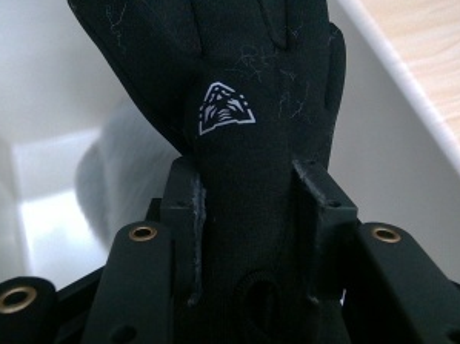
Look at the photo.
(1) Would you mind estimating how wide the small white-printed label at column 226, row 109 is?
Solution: Maybe 1.3 centimeters.
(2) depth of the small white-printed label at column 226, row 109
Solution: It's about 9.4 centimeters away.
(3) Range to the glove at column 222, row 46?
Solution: 11.0 centimeters, roughly.
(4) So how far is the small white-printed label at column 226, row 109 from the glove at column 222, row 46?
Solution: Best guess: 2.9 centimeters.
